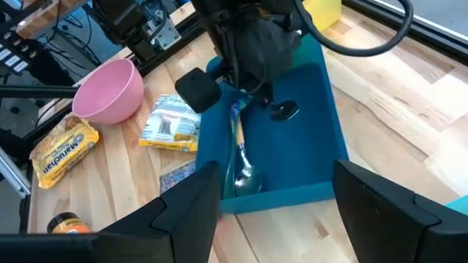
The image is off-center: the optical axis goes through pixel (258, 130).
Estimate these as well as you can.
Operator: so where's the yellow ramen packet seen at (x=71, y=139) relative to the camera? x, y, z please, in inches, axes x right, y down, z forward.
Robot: (-14.5, 0.8, 21.7)
